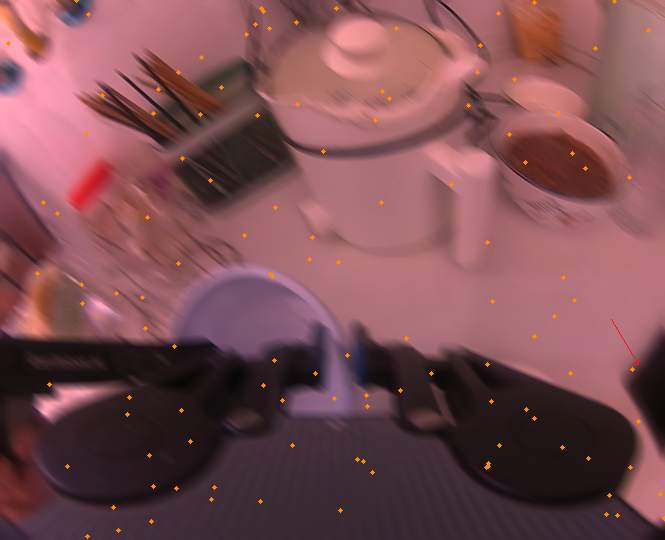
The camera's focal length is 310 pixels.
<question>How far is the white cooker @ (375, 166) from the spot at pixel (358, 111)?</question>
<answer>1.8 inches</answer>
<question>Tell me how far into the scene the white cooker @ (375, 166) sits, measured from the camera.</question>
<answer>8.4 inches</answer>
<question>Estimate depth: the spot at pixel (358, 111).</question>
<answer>7.0 inches</answer>
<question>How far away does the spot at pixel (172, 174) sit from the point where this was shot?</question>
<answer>13.0 inches</answer>
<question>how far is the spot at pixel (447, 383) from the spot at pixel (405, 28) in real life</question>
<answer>11.3 inches</answer>
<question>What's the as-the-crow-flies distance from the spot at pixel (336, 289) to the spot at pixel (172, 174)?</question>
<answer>9.6 inches</answer>
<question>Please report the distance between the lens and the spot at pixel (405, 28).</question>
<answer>8.8 inches</answer>
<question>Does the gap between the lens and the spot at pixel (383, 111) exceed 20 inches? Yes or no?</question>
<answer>no</answer>
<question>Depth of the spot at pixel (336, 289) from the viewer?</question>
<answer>11.9 inches</answer>
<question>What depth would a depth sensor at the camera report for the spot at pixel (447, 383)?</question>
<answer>3.3 inches</answer>
